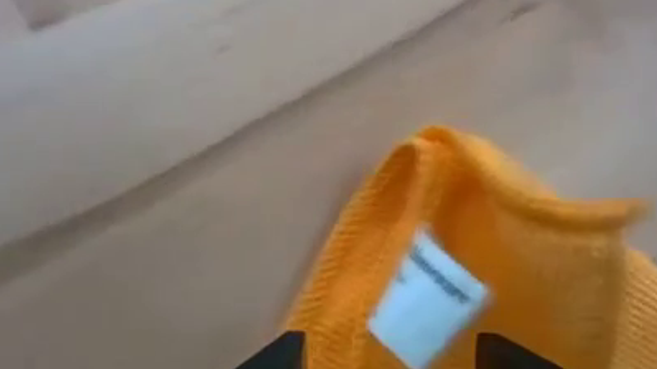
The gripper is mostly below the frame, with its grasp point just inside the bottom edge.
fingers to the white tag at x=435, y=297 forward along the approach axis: 1.1 cm
